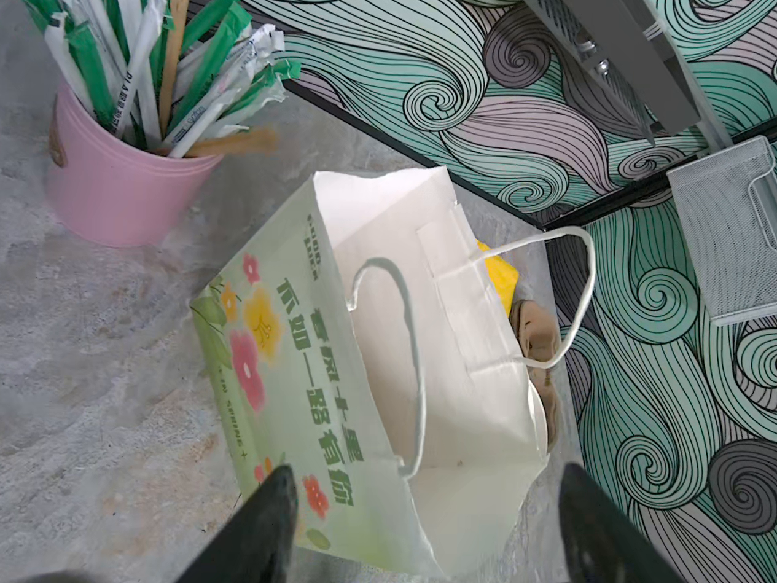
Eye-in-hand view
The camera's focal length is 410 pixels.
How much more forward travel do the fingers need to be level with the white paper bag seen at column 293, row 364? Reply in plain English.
Ignoring sideways offset, the white paper bag seen at column 293, row 364 is ahead of the fingertips along the tool axis by 5.9 inches.
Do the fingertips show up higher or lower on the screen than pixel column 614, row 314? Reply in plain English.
The fingertips are lower in the image.
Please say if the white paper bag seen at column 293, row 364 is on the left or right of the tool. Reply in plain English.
For alignment with the white paper bag seen at column 293, row 364, the direction of travel is left.
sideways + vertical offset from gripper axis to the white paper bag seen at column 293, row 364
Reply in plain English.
To center the white paper bag seen at column 293, row 364 on the tool axis, the gripper moves 3.6 inches to the left and 4.1 inches down.
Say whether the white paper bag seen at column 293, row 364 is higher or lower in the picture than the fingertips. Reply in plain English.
In the picture, the white paper bag seen at column 293, row 364 appears higher than the fingertips.
